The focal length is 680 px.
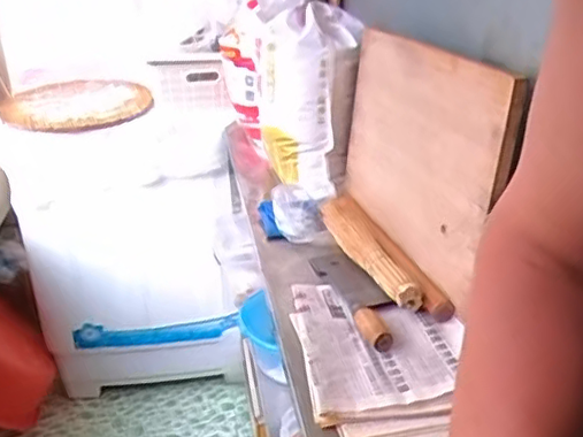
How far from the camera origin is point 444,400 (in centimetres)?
68.8

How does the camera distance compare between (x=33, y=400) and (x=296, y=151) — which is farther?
(x=33, y=400)

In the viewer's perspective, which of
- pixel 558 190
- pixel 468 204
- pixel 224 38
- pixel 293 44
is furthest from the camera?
pixel 224 38

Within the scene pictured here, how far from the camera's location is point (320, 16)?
3.659 ft

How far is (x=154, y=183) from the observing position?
1577mm

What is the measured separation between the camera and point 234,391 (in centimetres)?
194.2

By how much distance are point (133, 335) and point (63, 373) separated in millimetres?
233

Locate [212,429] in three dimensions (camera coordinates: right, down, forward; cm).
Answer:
(-21.1, 56.2, 182.3)

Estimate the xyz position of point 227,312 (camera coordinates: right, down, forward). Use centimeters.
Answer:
(-17.0, 24.8, 180.7)

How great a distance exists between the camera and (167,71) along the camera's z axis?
1435 mm

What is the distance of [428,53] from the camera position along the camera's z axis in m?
0.863

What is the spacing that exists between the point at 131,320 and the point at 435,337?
1265mm

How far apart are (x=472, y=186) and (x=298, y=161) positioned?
425mm

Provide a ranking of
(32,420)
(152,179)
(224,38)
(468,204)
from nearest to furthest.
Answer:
(468,204) < (224,38) < (152,179) < (32,420)

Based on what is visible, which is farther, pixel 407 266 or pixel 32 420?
pixel 32 420

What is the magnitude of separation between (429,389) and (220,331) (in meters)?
1.209

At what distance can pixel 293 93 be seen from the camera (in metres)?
1.107

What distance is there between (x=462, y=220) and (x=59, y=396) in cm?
141.2

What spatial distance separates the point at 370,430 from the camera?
2.170 ft

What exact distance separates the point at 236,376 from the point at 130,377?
295mm

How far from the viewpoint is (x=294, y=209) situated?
108.6 centimetres

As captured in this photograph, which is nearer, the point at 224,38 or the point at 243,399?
the point at 224,38

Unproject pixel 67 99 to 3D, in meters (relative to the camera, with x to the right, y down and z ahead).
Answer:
(-0.484, -0.257, 1.485)
